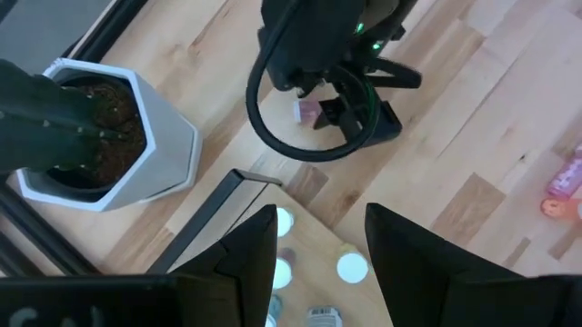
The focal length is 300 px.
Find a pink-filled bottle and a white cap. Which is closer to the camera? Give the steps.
Pink-filled bottle: pixel (566, 181), depth ≈ 33.2 cm
White cap: pixel (352, 263), depth ≈ 25.7 cm
Comparison: 25.7 < 33.2
Closer: white cap
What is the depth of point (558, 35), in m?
0.36
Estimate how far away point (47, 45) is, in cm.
137.9
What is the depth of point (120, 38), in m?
0.42
